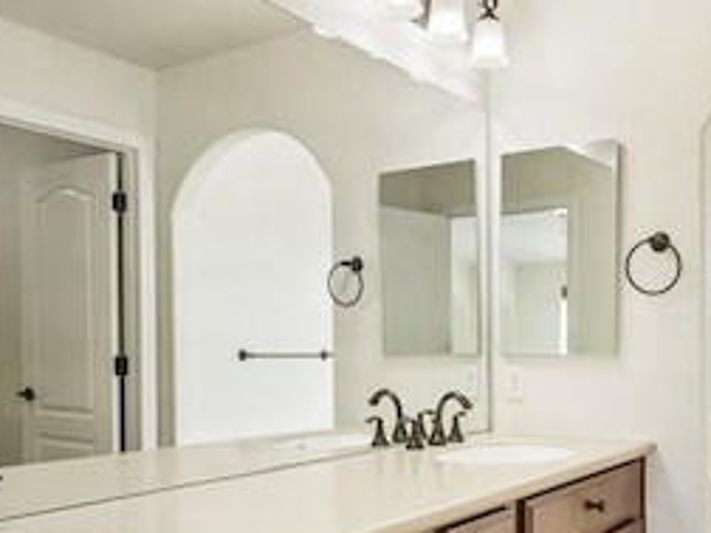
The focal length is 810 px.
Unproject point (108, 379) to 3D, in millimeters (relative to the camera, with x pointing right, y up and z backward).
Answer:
(-483, -232, -1677)

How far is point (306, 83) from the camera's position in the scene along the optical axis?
7.08ft

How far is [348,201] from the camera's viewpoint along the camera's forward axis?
231 cm

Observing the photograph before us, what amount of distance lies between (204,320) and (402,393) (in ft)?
2.55

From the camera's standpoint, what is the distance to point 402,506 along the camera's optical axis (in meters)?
1.45

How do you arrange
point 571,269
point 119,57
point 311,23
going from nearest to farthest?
point 119,57 → point 311,23 → point 571,269

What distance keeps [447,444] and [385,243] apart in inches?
24.8

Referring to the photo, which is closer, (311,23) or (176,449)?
(176,449)

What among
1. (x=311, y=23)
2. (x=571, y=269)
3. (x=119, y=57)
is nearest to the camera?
(x=119, y=57)

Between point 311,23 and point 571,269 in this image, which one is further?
point 571,269

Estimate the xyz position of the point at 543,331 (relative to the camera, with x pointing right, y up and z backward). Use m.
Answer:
(0.62, -0.22, -2.59)

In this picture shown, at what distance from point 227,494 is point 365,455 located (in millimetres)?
648

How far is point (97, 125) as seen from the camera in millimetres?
1672

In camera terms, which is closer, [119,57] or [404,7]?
[119,57]

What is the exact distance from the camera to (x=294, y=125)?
7.00 feet

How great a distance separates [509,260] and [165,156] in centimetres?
132

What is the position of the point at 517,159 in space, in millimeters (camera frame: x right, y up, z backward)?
(546, 347, -2683)

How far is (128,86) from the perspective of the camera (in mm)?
1722

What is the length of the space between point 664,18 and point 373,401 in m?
1.43

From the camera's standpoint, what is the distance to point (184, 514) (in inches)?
56.4

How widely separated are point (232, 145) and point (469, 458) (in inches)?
40.5

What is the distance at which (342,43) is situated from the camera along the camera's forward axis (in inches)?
88.3

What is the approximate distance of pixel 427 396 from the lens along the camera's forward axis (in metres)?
2.49
